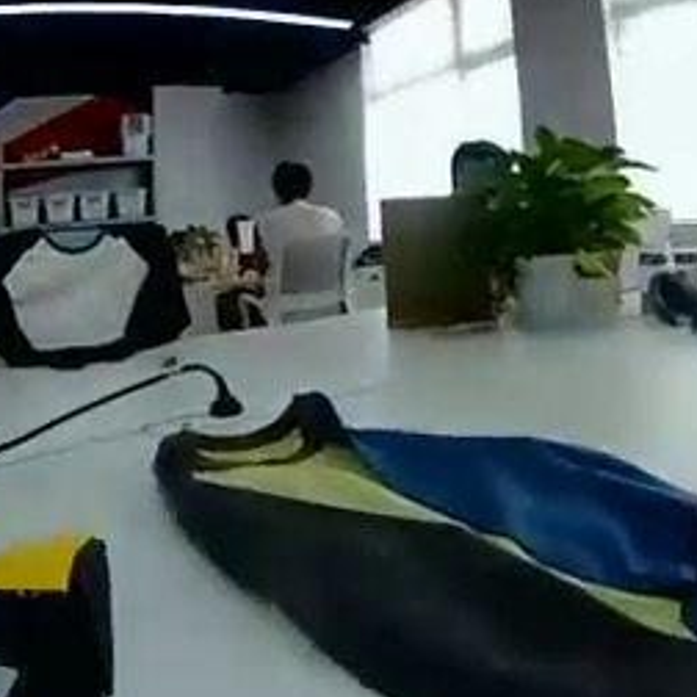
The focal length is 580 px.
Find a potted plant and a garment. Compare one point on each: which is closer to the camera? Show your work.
Potted plant: pixel (560, 206), depth ≈ 100.2 cm
Garment: pixel (549, 601), depth ≈ 24.2 cm
Compare the depths: 24.2 < 100.2
Answer: garment
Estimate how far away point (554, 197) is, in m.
1.008
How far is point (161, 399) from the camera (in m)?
0.670
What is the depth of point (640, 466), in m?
0.407
